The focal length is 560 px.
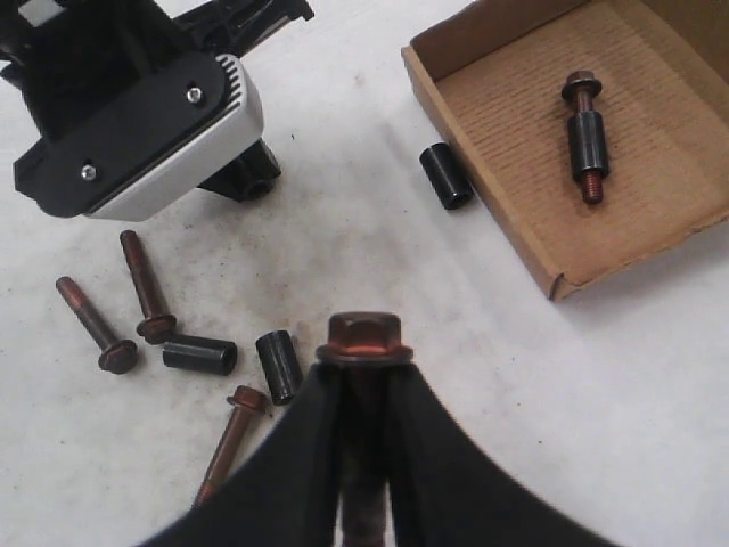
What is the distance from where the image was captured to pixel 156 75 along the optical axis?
19.2 centimetres

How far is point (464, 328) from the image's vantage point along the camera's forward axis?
0.930 feet

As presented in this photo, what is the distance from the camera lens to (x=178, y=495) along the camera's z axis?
11.02 inches

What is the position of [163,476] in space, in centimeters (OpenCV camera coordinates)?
(-10.2, 11.6, 28.4)

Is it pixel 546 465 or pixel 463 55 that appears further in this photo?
pixel 463 55

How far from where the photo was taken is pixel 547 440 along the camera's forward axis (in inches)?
10.17

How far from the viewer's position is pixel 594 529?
243mm

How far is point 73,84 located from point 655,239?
0.268 metres

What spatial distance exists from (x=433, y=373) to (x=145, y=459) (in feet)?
0.508

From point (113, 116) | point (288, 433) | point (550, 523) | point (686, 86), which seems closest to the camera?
point (550, 523)

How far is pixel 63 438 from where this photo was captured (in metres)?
0.301

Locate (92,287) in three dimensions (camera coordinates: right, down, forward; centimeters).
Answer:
(-16.1, 2.3, 33.1)

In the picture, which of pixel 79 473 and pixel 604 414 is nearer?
pixel 604 414

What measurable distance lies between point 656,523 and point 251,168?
26.2cm

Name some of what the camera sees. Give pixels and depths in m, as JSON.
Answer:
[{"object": "box", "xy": [502, 221], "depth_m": 0.281}, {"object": "rusty bolt", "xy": [365, 339], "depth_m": 0.111}]

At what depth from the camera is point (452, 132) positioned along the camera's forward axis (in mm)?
285

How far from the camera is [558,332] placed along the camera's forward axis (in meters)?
0.275

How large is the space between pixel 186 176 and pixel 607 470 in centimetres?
21.7
